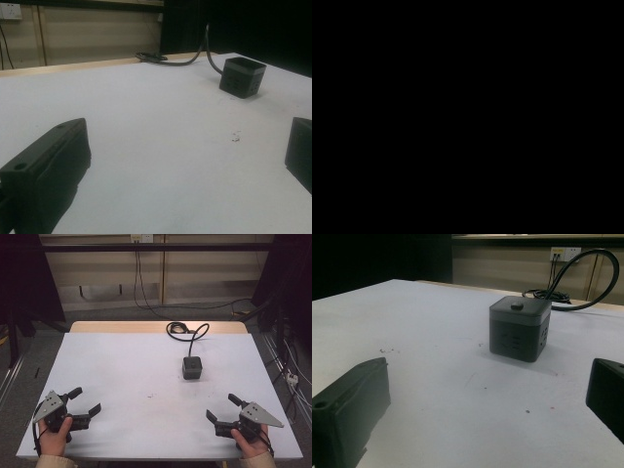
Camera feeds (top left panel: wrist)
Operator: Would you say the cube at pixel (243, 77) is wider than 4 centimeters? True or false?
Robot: true
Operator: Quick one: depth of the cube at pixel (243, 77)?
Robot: 381 millimeters from the camera.
